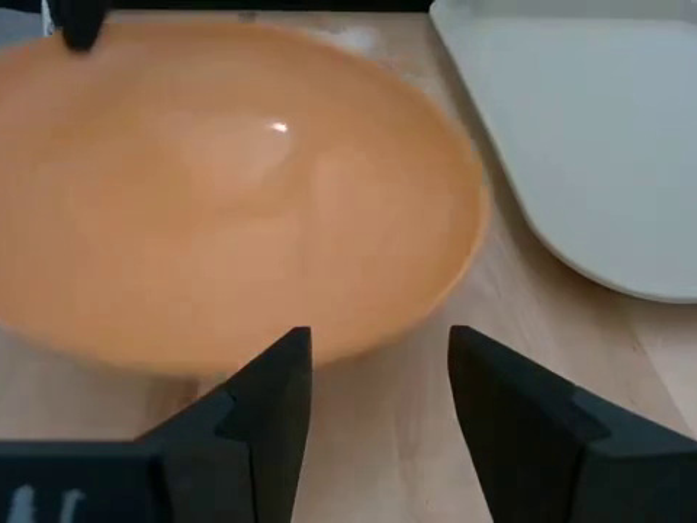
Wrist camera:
Depth of the spot at pixel (339, 212) from the viewer in mm?
Approx. 267mm.
Distance of the spot at pixel (670, 336) relative to the spot at pixel (555, 445) in mm?
Approx. 234mm.
Please identify which of the spot at pixel (310, 176) and the spot at pixel (555, 445) is nearest the camera.
The spot at pixel (555, 445).
Please estimate how far the spot at pixel (567, 423) lies from the spot at pixel (310, 176). I need it in mm.
Approx. 239mm.
the depth at the spot at pixel (567, 423) in mm?
Approx. 63mm.
camera to the spot at pixel (670, 336) distance pls
I need it in mm.
Approx. 249mm.
